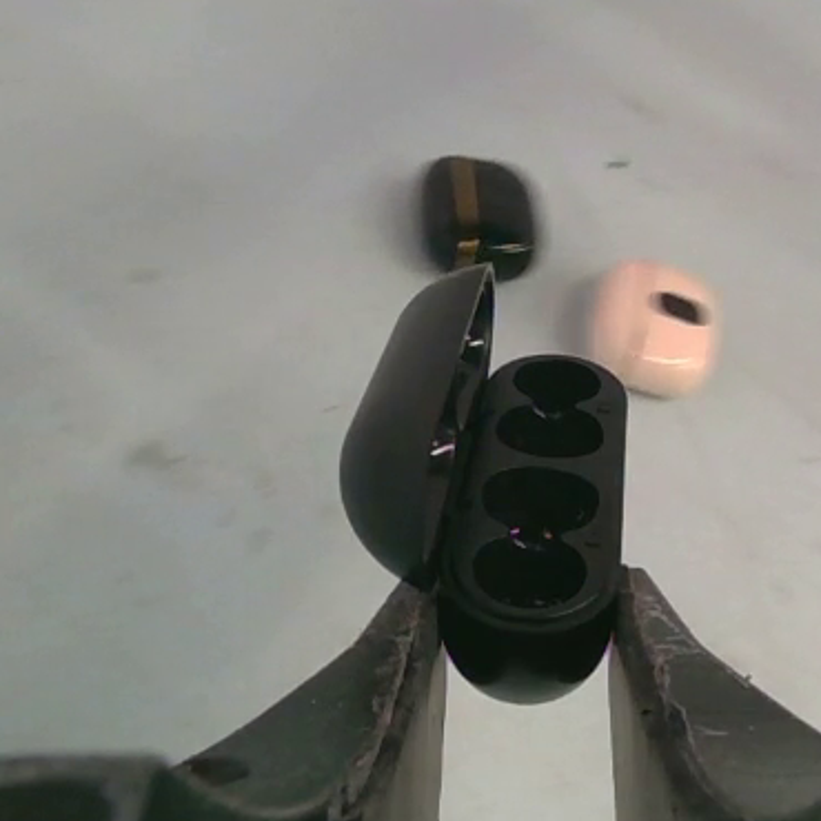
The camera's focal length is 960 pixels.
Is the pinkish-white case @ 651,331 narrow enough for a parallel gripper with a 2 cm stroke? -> nope
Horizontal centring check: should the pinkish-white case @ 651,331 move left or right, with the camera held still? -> left
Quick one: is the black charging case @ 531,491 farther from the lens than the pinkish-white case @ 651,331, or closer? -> closer
